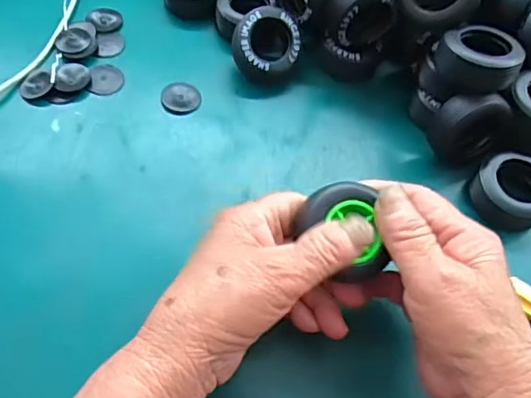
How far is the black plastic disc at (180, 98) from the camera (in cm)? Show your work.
Edge pixels: (160, 98), (201, 98)
Real span ≈ 3.0 cm
Span in pixels = 201 − 160 = 41 px
Focal length ≈ 530 px
Depth = focal length × real span / span in pixels = 530 × 3.0 / 41 = 38.8 cm
